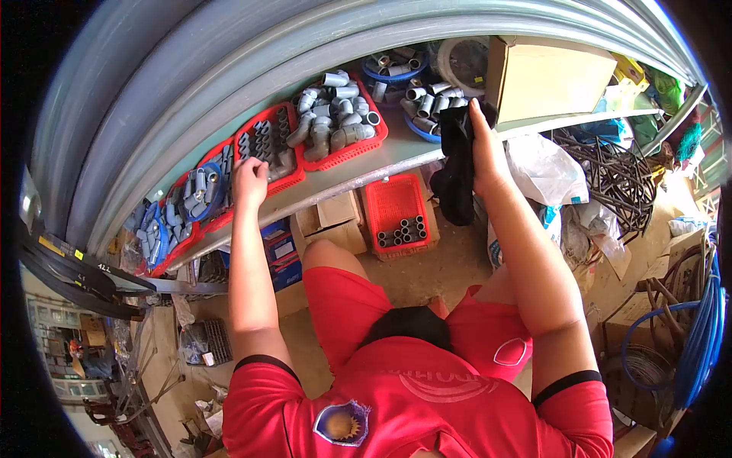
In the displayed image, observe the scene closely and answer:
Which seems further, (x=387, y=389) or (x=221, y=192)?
(x=221, y=192)

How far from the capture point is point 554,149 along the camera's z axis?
0.605m

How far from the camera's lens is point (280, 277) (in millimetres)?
910

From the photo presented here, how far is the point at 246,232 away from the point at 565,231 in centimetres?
129.1

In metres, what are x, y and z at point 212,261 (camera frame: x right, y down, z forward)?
(-0.764, 0.122, 0.873)

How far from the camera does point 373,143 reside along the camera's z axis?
1.659 feet

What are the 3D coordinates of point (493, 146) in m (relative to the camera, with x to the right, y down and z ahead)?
(0.158, -0.122, 0.277)

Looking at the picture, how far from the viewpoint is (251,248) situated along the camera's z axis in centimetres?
38.8

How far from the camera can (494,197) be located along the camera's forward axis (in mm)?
293

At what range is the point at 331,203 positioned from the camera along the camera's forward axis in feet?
2.900

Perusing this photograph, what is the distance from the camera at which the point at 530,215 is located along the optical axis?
27.4 centimetres

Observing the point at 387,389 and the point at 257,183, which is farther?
the point at 257,183

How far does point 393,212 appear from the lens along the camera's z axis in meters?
0.929

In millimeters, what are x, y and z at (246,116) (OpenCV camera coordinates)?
(-415, -372, 581)

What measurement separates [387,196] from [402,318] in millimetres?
548

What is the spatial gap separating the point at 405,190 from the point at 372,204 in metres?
0.148

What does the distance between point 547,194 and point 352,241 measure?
2.419 feet

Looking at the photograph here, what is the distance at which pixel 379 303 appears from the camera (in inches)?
21.51

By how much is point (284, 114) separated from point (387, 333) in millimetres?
623

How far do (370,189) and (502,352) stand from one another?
73.8 centimetres

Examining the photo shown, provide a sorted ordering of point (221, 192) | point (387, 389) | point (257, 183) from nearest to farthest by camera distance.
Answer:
point (387, 389), point (257, 183), point (221, 192)

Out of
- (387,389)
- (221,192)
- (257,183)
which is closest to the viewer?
(387,389)
